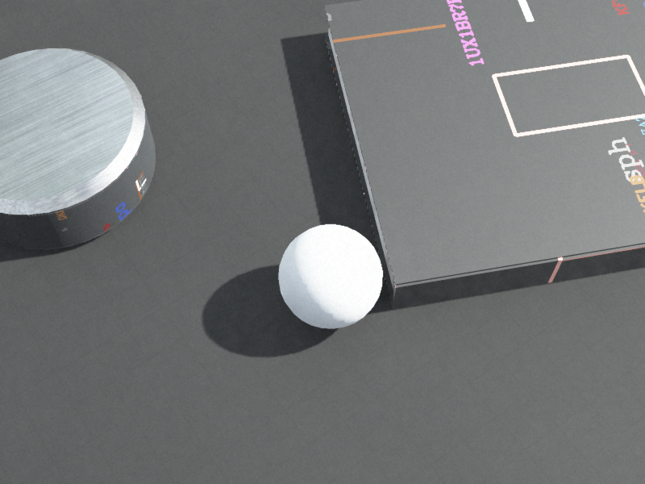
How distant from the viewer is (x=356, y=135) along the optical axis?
38.6 cm

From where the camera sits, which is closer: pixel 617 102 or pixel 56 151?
pixel 56 151

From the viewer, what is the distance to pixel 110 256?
0.364 metres

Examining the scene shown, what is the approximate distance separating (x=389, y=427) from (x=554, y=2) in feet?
0.707

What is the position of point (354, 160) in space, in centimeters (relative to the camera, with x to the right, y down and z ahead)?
(1.4, -3.6, 38.8)

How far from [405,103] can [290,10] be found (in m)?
0.093

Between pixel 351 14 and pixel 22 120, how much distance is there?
6.09 inches

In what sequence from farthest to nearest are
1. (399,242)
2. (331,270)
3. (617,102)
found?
(617,102) > (399,242) > (331,270)

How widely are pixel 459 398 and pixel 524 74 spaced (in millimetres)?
149

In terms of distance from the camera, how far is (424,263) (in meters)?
0.339

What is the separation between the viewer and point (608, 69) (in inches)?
15.29

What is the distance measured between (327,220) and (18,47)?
0.177 m

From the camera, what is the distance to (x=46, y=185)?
339 millimetres

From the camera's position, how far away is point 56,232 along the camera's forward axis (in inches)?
13.80

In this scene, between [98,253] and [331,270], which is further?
[98,253]

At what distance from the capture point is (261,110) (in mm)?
402

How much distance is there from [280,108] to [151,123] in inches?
2.32

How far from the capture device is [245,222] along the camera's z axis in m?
0.372

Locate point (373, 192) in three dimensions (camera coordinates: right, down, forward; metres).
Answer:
(0.021, -0.020, 0.356)

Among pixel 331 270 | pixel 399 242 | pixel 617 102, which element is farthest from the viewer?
pixel 617 102

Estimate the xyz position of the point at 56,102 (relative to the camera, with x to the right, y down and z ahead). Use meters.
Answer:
(-0.109, -0.057, 0.360)

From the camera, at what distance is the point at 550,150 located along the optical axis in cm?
36.6
